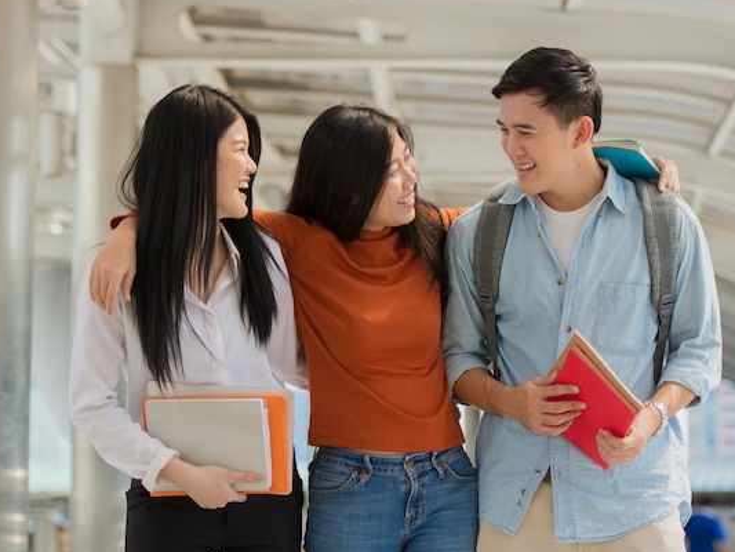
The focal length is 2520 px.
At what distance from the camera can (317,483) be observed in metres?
6.67

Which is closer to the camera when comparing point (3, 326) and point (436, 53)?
point (3, 326)

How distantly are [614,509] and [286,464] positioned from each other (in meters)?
1.01

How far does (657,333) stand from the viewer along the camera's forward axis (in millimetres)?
6764

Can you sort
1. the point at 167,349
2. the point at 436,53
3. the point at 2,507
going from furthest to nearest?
the point at 436,53 → the point at 2,507 → the point at 167,349

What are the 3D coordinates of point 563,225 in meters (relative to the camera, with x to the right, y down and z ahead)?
(0.54, -0.14, 6.93)

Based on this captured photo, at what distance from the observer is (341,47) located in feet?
65.6

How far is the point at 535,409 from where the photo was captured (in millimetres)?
6327

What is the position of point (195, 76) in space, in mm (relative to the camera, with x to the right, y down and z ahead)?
(-1693, -1957, 24785)

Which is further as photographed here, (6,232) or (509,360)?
(6,232)

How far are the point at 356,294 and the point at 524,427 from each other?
58 centimetres

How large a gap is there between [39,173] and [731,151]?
10.3m

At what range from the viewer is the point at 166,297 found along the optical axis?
243 inches

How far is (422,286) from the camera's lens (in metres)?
6.96

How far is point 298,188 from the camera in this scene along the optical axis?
7.31 meters

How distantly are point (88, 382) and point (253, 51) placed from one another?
1390 cm

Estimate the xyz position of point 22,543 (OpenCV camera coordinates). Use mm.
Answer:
(-1742, 1348, 12760)

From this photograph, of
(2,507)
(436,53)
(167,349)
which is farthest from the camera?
(436,53)

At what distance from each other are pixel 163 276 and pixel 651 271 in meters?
1.35

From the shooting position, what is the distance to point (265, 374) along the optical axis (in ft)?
21.1

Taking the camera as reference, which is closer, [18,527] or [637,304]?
[637,304]

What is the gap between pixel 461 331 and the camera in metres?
6.93

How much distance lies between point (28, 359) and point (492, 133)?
1660 centimetres
